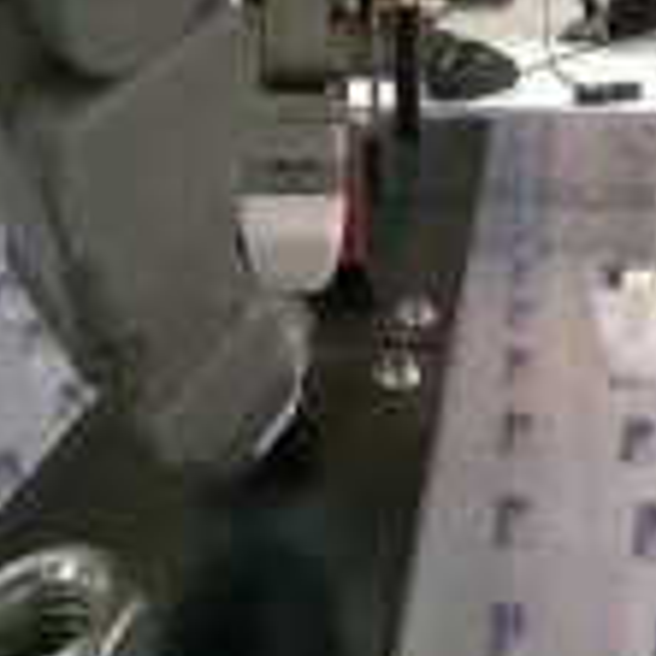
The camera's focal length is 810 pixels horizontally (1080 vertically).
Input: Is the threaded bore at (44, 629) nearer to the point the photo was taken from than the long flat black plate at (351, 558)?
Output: yes
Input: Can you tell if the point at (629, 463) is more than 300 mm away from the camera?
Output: no
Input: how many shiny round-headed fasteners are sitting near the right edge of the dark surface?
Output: two
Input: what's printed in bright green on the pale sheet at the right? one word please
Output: purple
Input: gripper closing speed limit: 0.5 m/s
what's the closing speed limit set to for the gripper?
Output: 0.5 m/s
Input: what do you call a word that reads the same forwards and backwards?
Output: a palindrome
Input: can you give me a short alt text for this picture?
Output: a blurry close-up of grey robot parts above a dark plate, with a patterned white surface beside it.
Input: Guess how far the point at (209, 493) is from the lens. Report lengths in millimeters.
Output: Close to 140 mm.
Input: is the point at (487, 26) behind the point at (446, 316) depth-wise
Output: yes
